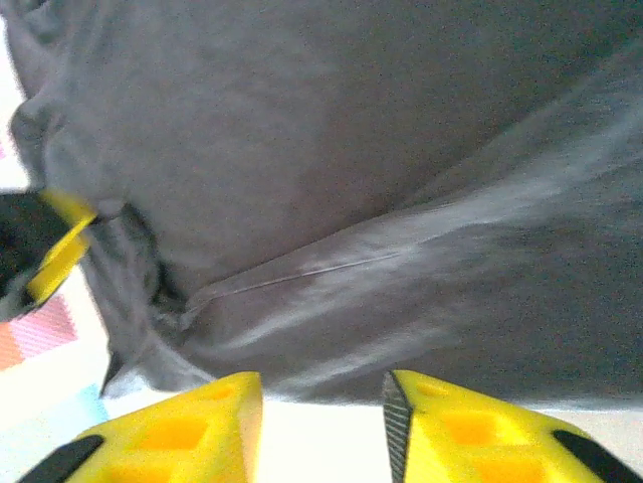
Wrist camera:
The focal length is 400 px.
Comparing how far the surface at (172, 152) and the surface at (314, 284) are from the camera, the farther is the surface at (172, 152).
A straight line from the surface at (474, 343) to the surface at (585, 257) would be 6.1 cm long.
The surface at (310, 66) lies at roughly 19.6 cm from the camera.
